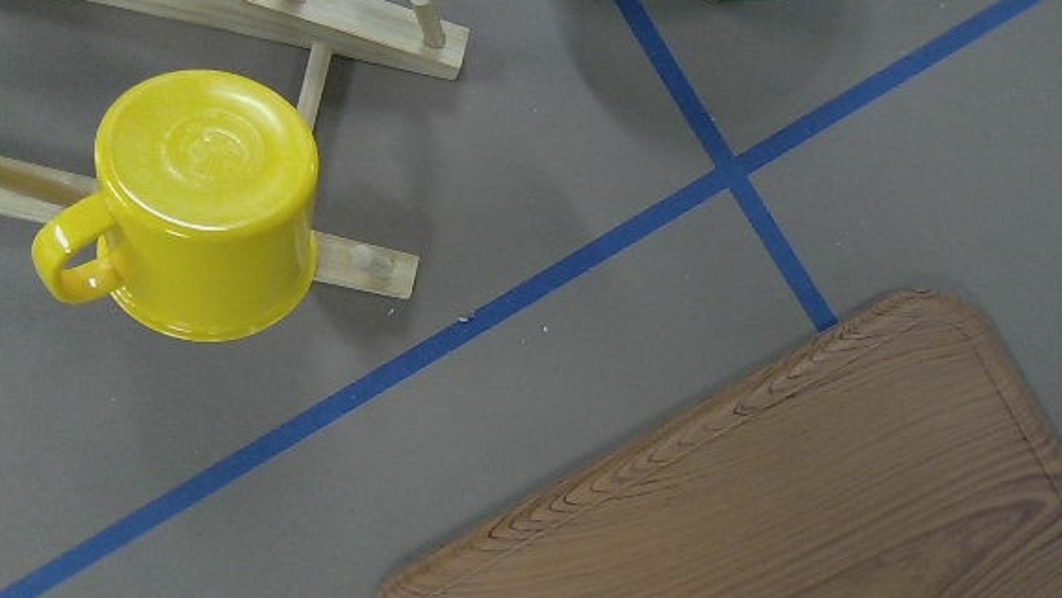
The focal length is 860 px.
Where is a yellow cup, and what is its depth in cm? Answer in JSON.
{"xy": [199, 214], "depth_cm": 26.0}
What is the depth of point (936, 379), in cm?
36.4
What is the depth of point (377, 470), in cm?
36.3
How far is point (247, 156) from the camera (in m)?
0.272
